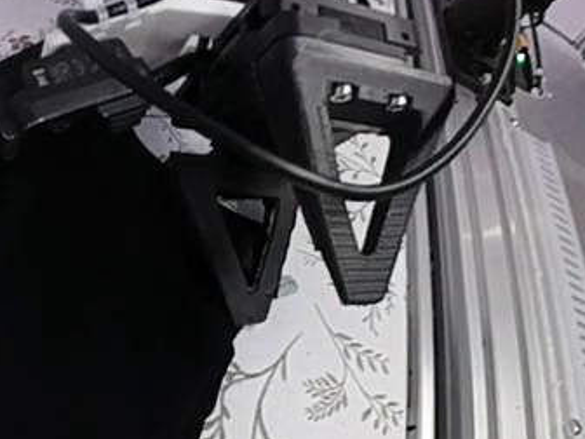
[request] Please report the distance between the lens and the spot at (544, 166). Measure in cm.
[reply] 47.8
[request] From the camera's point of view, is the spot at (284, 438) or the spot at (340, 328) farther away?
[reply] spot at (340, 328)
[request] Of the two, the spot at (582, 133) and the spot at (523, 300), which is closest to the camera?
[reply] spot at (523, 300)
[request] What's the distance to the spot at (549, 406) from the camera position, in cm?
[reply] 30.8
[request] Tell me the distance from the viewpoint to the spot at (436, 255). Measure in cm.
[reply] 34.2
